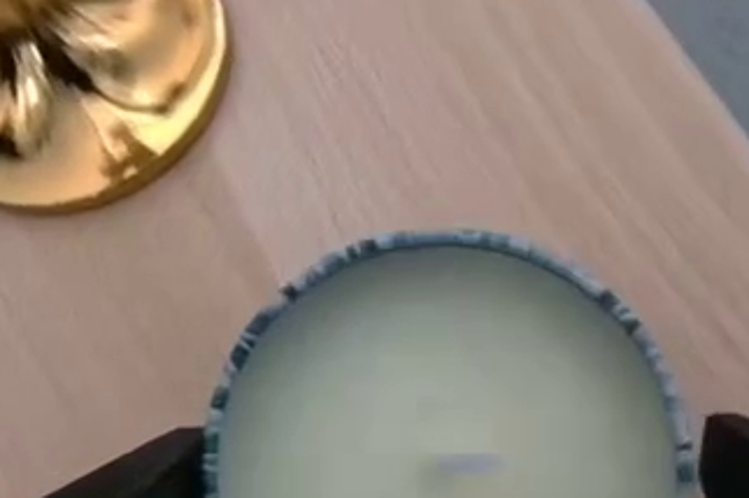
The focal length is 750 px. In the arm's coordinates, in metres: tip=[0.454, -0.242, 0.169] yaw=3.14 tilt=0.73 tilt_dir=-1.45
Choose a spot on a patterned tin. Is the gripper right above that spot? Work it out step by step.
Patterned tin: at (440, 466)
Where the gripper would land: (460, 447)
Gap right in the picture: about -0.002 m
Gap up in the picture: about -0.005 m
Picture right, in the arm's axes = (cos(yaw), sin(yaw)) = (cos(3.14), sin(3.14)) = (-1.000, 0.002)
Picture up, in the arm's axes = (-sin(yaw), cos(yaw)) = (-0.002, -1.000)
Move = gap right * picture right + gap up * picture up = -0.002 * (-1.000, 0.002) + (-0.005) * (-0.002, -1.000) = (0.002, 0.005) m
New position = tip + move = (0.454, -0.242) + (0.002, 0.005) = (0.456, -0.237) m
Distance to move = sqrt(0.002^2 + 0.005^2) = 0.005 m
Lined up (within 0.02 m)? 0.005 < 0.02, so yes
